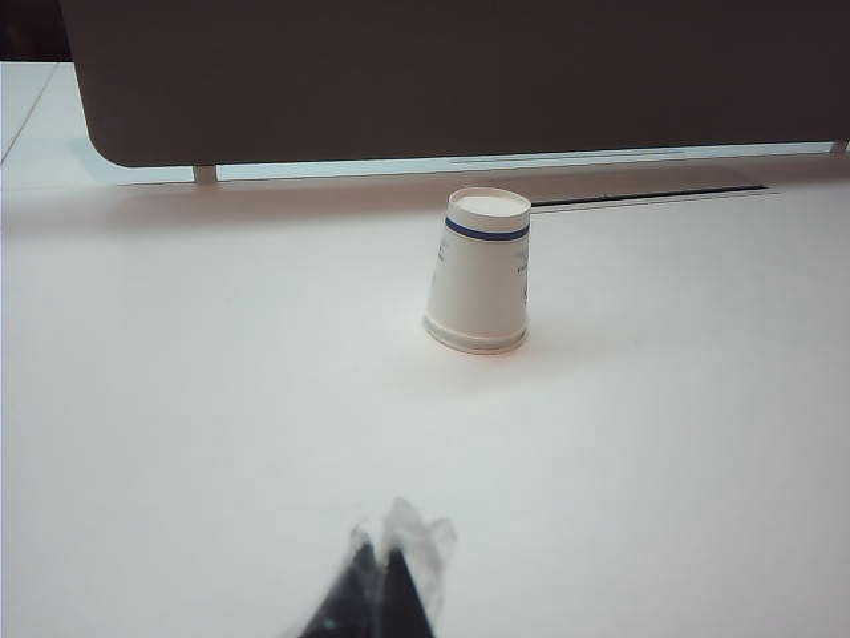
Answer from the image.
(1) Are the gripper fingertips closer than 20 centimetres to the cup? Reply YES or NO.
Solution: NO
